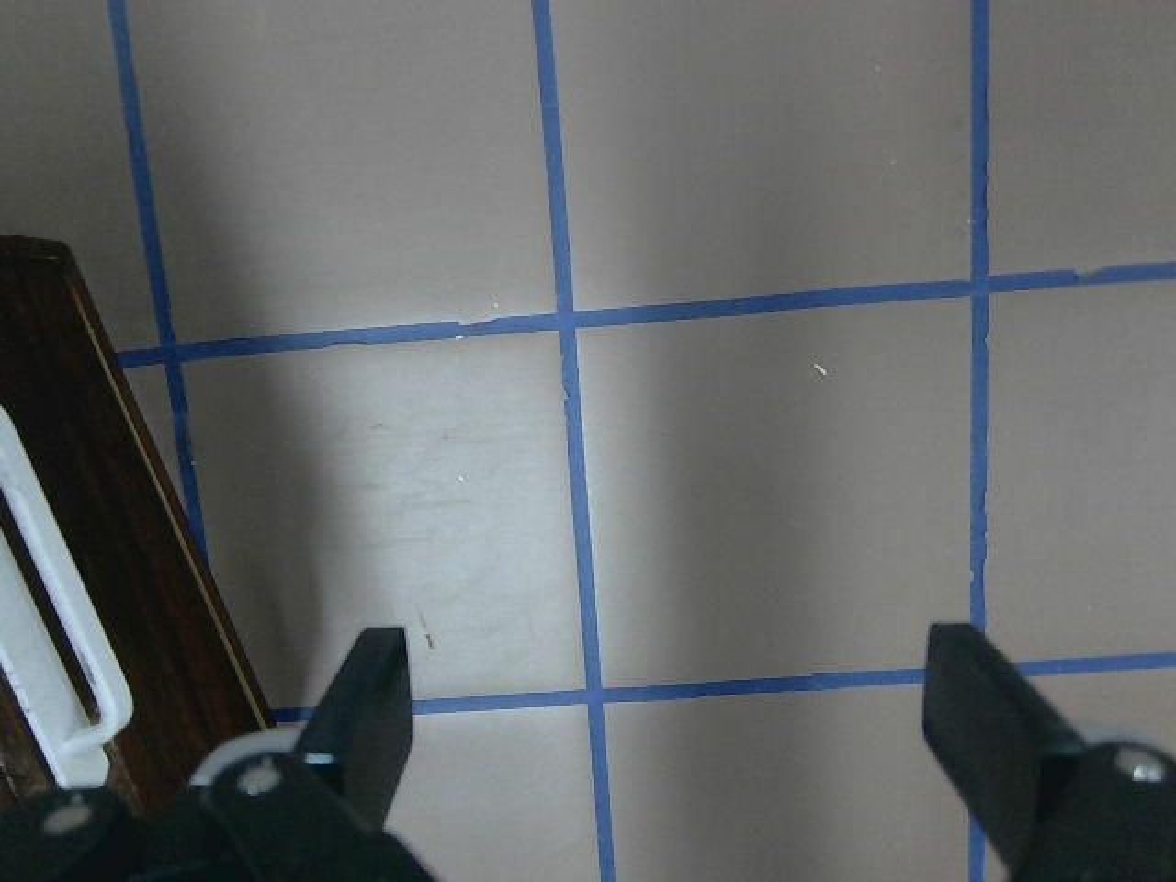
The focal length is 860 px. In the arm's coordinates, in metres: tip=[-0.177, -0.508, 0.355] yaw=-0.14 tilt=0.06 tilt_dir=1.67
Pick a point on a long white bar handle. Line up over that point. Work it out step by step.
Long white bar handle: at (70, 743)
Where the gripper would land: (645, 415)
Offset right in the picture ≈ -0.252 m
Offset up in the picture ≈ -0.120 m
Picture right, in the arm's axes = (cos(yaw), sin(yaw)) = (cos(-0.14), sin(-0.14)) = (0.990, -0.140)
Picture up, in the arm's axes = (-sin(yaw), cos(yaw)) = (0.140, 0.990)
Move = offset right × picture right + offset up × picture up = -0.252 × (0.990, -0.140) + (-0.120) × (0.140, 0.990) = (-0.266, -0.084) m
Target = tip + move = (-0.177, -0.508) + (-0.266, -0.084) = (-0.443, -0.592) m
Length of the move = √((-0.266)² + (-0.084)²) = 0.279 m
Lined up before the move (within 0.02 m)? 0.279 ≥ 0.02, so no
